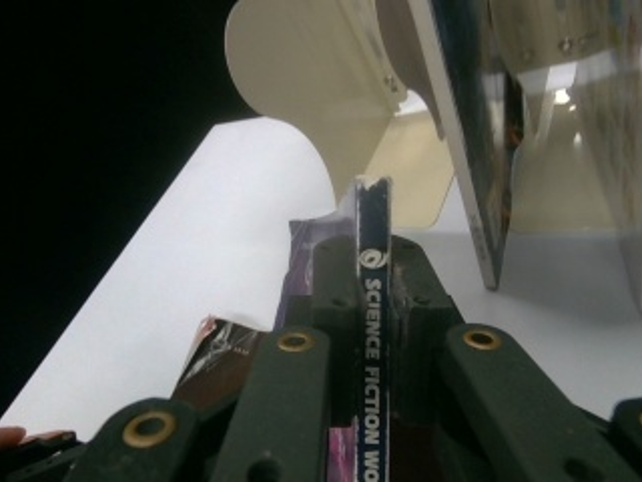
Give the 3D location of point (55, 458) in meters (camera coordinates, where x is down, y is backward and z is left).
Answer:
(0.127, -0.252, 0.154)

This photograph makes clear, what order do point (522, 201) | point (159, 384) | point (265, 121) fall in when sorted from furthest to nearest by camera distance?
1. point (265, 121)
2. point (159, 384)
3. point (522, 201)

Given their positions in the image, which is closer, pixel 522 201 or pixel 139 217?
pixel 522 201

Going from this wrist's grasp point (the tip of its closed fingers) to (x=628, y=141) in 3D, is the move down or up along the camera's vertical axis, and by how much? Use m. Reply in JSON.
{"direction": "up", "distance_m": 0.048}

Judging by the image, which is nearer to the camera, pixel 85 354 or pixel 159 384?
pixel 159 384

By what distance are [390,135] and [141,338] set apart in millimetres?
295

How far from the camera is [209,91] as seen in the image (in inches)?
62.61

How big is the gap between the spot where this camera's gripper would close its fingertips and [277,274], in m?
0.25

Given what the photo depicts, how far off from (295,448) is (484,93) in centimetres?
22.0

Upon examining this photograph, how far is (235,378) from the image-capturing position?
0.30m

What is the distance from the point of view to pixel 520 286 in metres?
0.25

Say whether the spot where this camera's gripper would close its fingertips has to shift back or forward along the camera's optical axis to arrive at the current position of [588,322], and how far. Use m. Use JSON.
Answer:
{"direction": "forward", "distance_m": 0.108}

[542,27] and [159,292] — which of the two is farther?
[159,292]

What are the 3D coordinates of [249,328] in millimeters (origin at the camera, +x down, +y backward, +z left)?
(65, -325, 53)

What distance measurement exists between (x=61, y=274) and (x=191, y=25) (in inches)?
34.66

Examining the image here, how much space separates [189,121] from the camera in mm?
1534

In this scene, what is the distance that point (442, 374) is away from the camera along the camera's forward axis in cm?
7.3

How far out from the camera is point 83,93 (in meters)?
1.24

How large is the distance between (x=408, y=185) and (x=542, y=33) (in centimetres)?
14.2

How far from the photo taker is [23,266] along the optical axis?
1143 mm

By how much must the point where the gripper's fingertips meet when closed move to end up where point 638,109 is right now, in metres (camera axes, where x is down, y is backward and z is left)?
(-0.053, -0.039, -0.102)

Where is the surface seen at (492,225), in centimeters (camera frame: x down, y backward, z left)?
(-0.8, -23.9, -9.4)

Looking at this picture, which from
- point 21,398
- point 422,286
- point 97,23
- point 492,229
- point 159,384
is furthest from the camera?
point 97,23

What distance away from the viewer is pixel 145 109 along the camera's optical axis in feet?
4.59

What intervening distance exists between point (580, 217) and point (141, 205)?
4.476 ft

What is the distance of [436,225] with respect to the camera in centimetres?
30.8

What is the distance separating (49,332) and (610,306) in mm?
1347
